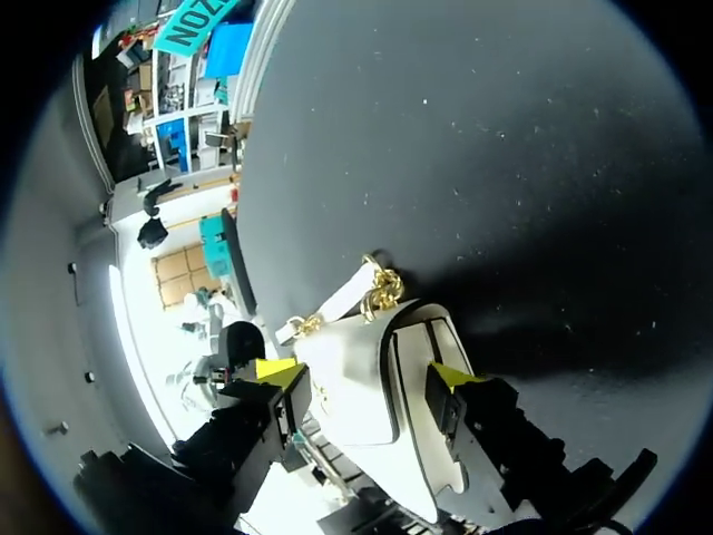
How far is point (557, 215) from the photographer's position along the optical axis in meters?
0.06

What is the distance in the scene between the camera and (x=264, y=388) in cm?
7.4

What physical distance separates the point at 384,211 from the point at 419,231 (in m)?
0.03

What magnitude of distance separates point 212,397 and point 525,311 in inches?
14.77

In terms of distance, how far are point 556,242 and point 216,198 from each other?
375.5 cm

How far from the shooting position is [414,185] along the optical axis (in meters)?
0.11

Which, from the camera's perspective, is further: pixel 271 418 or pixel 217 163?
pixel 217 163

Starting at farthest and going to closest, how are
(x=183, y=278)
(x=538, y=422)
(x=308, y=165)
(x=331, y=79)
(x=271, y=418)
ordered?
(x=183, y=278)
(x=308, y=165)
(x=331, y=79)
(x=538, y=422)
(x=271, y=418)

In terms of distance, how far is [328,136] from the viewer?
6.22 inches

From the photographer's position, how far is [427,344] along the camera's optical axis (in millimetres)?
107

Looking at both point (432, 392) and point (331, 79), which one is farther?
point (331, 79)

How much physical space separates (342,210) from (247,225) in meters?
0.44

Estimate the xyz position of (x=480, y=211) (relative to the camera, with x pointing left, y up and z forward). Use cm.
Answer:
(-4.7, 2.8, 8.9)

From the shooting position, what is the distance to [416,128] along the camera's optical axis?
100mm

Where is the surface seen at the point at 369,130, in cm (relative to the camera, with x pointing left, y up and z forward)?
(0.0, 8.9, 12.4)

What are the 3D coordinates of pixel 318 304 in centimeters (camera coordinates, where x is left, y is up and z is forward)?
(5.8, -3.1, 26.1)

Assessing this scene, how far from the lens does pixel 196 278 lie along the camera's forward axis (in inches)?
100.01

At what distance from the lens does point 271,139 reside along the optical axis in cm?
25.7

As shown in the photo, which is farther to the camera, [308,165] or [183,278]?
[183,278]

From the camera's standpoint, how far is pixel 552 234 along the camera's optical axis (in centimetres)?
6.7

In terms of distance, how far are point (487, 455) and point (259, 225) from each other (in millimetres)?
455

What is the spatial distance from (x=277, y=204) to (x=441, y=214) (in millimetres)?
245

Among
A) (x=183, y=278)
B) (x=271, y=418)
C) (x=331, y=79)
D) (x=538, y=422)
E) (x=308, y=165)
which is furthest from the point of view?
(x=183, y=278)
